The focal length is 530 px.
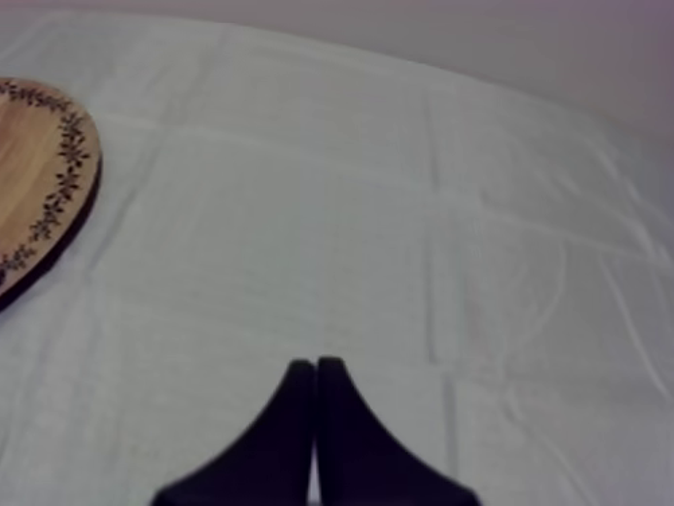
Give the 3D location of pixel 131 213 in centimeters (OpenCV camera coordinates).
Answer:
(-14.2, -2.7, 34.1)

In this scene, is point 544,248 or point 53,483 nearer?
point 53,483

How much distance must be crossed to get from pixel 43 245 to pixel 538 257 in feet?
1.232

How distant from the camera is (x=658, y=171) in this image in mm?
594

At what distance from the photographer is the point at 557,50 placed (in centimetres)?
58.7

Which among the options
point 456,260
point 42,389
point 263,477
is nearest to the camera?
point 263,477

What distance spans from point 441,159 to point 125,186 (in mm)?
281

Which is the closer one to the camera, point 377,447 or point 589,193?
point 377,447

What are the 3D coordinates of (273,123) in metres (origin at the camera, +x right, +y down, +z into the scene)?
(-0.056, -0.115, 0.452)

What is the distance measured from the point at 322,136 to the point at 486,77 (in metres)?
0.289

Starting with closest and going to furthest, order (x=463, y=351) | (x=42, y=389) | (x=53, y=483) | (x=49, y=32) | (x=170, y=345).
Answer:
1. (x=53, y=483)
2. (x=42, y=389)
3. (x=170, y=345)
4. (x=463, y=351)
5. (x=49, y=32)

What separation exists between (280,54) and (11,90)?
0.946ft

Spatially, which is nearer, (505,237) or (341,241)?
(341,241)

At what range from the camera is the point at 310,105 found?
48.4cm

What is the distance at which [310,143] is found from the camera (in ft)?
1.452

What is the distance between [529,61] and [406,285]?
1.346ft

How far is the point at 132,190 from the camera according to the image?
35.5 centimetres

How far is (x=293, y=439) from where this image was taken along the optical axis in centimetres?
7.6

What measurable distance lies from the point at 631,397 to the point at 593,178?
0.922 ft

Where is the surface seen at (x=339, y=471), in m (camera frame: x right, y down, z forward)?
(0.000, 0.030, 0.068)

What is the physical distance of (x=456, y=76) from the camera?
613mm

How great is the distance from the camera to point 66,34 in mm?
495

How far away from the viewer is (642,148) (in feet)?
2.055
